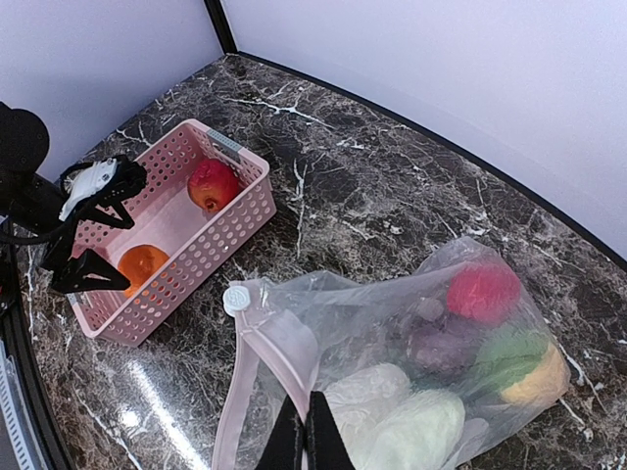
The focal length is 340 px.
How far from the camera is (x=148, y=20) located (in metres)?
0.62

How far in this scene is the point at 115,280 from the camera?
0.32 meters

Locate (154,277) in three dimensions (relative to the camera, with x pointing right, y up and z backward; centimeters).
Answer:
(-16.1, -4.5, -33.4)

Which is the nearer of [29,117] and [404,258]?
[29,117]

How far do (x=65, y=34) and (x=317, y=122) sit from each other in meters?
0.59

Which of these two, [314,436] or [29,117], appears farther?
[29,117]

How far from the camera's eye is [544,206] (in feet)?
1.26

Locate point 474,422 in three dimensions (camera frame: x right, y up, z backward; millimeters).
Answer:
(165, -181, -262)

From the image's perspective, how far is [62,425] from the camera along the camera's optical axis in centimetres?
33.2

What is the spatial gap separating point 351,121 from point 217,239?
0.30 metres

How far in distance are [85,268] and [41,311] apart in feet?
0.99

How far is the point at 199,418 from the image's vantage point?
324 millimetres

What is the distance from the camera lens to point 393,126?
0.51m

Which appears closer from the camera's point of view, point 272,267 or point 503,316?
point 503,316

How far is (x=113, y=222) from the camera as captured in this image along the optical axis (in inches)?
14.68

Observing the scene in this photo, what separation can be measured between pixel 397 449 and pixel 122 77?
85.5 cm

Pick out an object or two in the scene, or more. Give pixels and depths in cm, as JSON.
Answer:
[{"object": "pink zipper", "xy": [284, 348], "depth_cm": 9.5}]

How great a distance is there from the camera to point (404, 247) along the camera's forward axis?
39.3 cm
